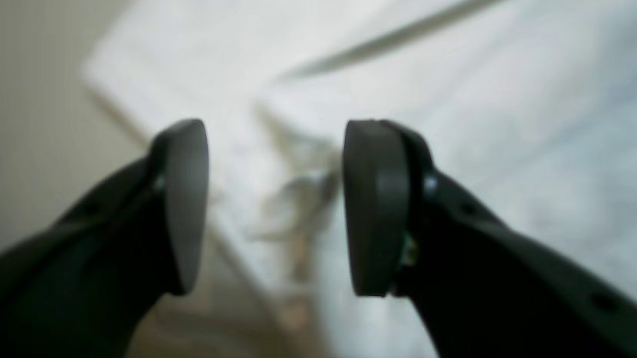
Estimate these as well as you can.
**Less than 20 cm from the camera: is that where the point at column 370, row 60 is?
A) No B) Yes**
B) Yes

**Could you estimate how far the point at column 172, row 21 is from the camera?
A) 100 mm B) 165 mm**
B) 165 mm

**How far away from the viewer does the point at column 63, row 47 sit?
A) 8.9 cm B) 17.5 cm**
B) 17.5 cm

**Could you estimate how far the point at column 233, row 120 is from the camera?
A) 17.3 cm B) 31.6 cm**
A) 17.3 cm

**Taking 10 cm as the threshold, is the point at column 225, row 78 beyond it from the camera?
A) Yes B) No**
A) Yes

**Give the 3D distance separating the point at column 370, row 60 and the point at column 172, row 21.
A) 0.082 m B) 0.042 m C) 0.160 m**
A) 0.082 m

